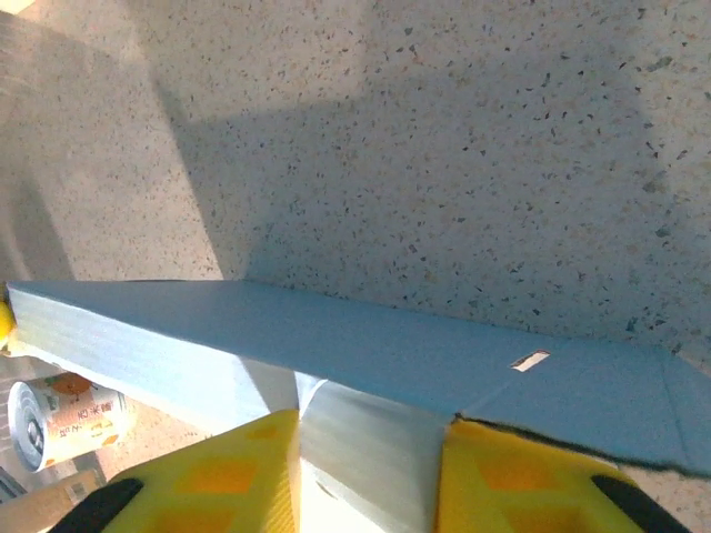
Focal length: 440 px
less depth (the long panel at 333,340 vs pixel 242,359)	Pixel 242,359
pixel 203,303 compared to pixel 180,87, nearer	Pixel 203,303
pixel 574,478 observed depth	0.062 m
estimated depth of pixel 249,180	0.278 m
